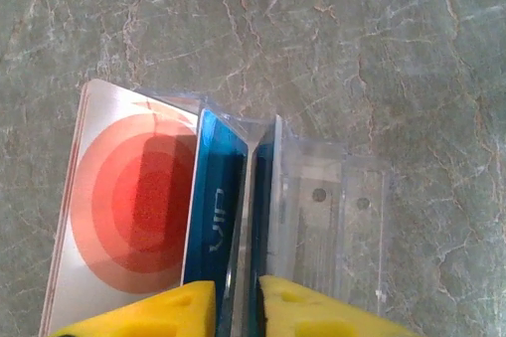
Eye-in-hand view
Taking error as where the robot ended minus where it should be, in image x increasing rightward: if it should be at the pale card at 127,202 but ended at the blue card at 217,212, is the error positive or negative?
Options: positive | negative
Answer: positive
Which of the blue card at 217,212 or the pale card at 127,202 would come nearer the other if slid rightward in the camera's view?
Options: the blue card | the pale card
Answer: the pale card
